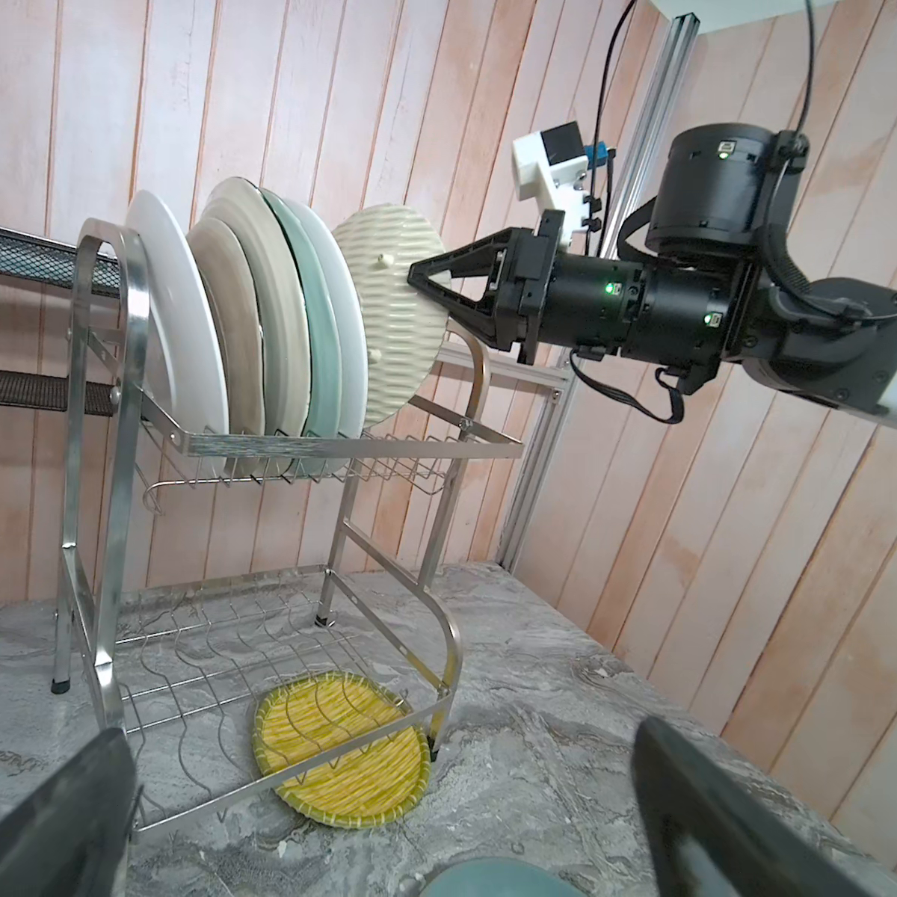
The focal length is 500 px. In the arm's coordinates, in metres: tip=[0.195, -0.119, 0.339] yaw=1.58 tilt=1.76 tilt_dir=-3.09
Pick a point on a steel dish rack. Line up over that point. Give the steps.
Steel dish rack: pixel (346, 443)
Spot straight below the gripper: below the image
Gap right in the image ≈ -0.018 m
Gap up in the image ≈ 0.225 m
Image right, in the arm's axes = (cos(yaw), sin(yaw)) = (cos(1.58), sin(1.58)) = (-0.009, 1.000)
Image up, in the arm's axes = (-sin(yaw), cos(yaw)) = (-1.000, -0.009)
Move = gap right × image right + gap up × image up = -0.018 × (-0.009, 1.000) + 0.225 × (-1.000, -0.009) = (-0.225, -0.020) m
Goal = tip + move = (0.195, -0.119) + (-0.225, -0.020) = (-0.030, -0.139) m
Length of the move = √((-0.225)² + (-0.020)²) = 0.226 m
Lined up already (within 0.02 m)? 0.226 ≥ 0.02, so no
